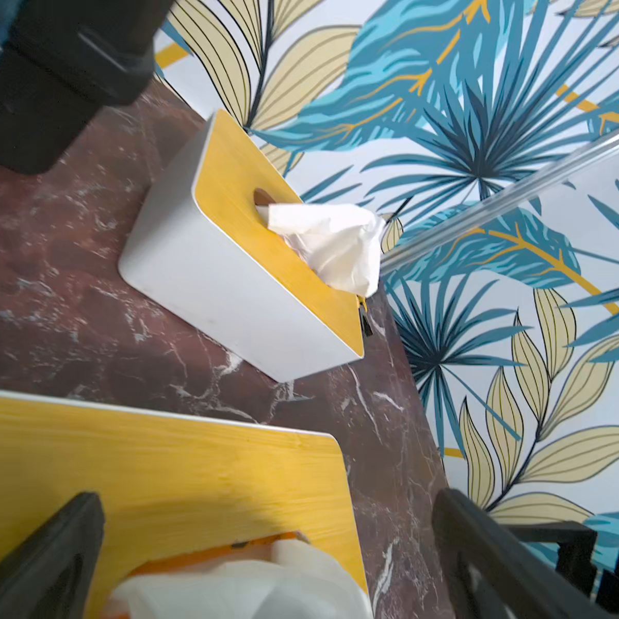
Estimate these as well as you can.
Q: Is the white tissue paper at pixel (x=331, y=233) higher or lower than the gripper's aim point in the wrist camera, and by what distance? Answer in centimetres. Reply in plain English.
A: Move 1.6cm up.
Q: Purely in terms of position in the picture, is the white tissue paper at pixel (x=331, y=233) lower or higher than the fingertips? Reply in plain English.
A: In the picture, the white tissue paper at pixel (x=331, y=233) appears higher than the fingertips.
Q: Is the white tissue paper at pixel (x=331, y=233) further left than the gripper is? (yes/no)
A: No.
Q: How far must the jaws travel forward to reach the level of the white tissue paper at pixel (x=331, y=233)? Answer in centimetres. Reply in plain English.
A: 20.1cm in the pointing direction.
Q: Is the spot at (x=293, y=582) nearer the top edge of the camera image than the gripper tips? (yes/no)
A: No.
